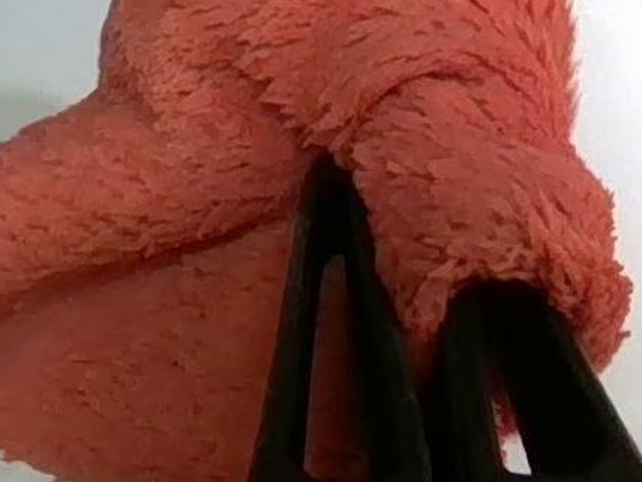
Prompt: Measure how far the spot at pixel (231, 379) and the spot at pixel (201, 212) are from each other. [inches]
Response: 0.8

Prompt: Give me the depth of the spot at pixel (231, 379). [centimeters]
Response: 11.9

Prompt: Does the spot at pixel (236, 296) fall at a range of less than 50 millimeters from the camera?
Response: no

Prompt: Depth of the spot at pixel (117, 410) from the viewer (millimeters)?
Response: 125

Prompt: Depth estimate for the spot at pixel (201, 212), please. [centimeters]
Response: 12.1

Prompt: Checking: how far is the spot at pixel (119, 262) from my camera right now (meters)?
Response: 0.127

